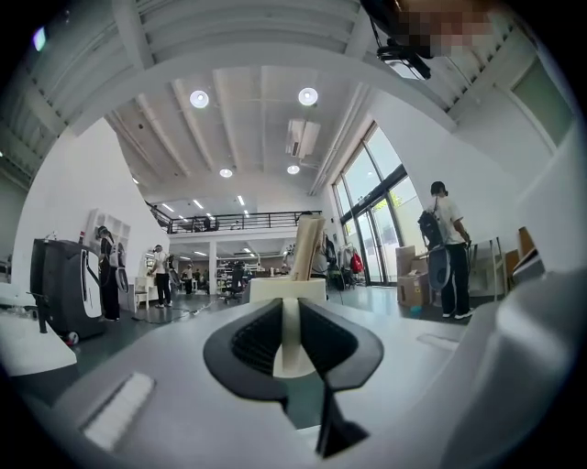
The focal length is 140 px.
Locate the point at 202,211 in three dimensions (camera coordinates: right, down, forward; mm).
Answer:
(-5310, -1275, 7605)

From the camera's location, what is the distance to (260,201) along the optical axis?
685.0 cm

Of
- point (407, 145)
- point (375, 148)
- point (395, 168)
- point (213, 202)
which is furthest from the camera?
point (213, 202)

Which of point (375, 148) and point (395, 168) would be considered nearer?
point (395, 168)

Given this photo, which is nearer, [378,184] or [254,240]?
[378,184]

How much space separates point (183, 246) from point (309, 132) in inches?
293.27

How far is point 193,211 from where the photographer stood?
7414 mm

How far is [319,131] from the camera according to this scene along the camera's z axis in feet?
15.312

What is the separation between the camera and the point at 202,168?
6.172 metres

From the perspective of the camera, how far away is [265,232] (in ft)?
20.420

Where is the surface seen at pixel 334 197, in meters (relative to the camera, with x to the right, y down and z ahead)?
(2.069, -1.595, 6.085)

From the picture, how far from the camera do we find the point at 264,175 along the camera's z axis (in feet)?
23.249

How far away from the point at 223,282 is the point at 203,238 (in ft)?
7.195

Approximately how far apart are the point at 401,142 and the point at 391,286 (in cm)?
355.5

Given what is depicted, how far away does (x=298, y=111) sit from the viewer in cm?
395.2

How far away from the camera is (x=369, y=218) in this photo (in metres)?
3.921

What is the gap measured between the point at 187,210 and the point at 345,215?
341.54 inches
